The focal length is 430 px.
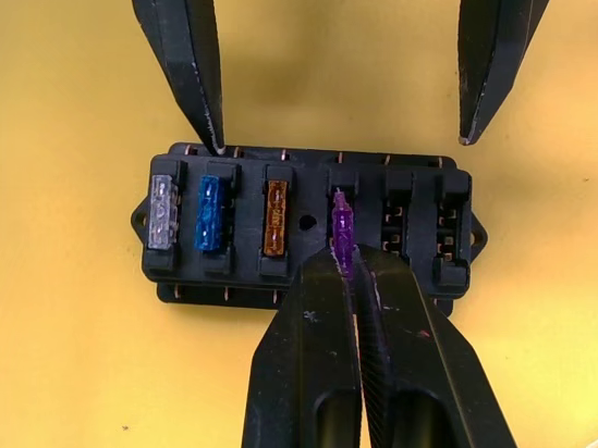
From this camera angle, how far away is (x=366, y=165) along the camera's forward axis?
0.416 ft

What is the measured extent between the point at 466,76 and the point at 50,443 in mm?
169

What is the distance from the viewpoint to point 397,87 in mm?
149

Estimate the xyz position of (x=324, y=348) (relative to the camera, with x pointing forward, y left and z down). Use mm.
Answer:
(61, -4, 18)

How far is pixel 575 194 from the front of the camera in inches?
5.57

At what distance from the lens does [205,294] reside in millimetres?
133

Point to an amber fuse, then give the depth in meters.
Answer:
(276,216), 0.124 meters

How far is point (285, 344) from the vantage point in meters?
0.06

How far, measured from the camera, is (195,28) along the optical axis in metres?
0.10

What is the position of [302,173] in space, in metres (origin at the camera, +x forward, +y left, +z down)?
(0.129, -0.001, -0.015)

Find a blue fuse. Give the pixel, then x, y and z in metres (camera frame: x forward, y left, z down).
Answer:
(210,212), at (0.123, 0.025, -0.003)

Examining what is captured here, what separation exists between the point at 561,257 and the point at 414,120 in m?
0.07

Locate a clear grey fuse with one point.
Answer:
(163, 212)

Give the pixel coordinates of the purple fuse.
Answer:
[340,241]

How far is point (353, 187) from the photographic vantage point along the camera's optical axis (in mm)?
125

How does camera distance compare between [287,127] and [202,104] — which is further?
[287,127]

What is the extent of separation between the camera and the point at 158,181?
12.5cm

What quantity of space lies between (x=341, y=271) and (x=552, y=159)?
0.339 feet

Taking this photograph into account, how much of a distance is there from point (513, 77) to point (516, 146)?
0.154ft

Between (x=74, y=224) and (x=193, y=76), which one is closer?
(x=193, y=76)
